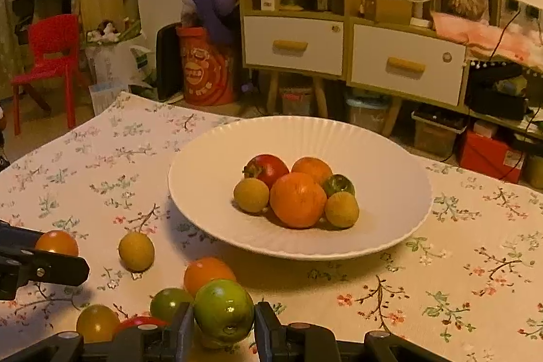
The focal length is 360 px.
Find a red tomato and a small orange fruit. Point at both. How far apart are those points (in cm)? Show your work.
Red tomato: at (267, 169), depth ~ 28.7 cm
Small orange fruit: at (297, 200), depth ~ 25.7 cm
Offset in the image plane ~ 3.2 cm
Depth offset = 28.7 - 25.7 = 3.0 cm
Distance = sqrt(offset in the image plane**2 + depth offset**2) = sqrt(3.2**2 + 3.0**2) = 4.4 cm
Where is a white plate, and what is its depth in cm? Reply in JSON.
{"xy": [391, 184], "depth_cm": 28.0}
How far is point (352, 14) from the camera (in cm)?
96.5
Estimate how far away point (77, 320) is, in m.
0.207
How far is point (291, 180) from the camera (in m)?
0.263
